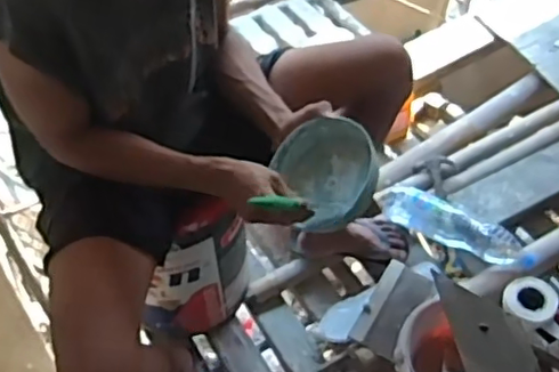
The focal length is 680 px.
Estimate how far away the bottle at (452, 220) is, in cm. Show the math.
Edges: (385, 194), (518, 257)
Physical span: about 31.5 cm
Span in pixels = sqrt((518 - 385)^2 + (257 - 194)^2) = 147 px
Distance from the camera = focal length * physical span / span in pixels = 680 * 31.5 / 147 = 145.7 cm
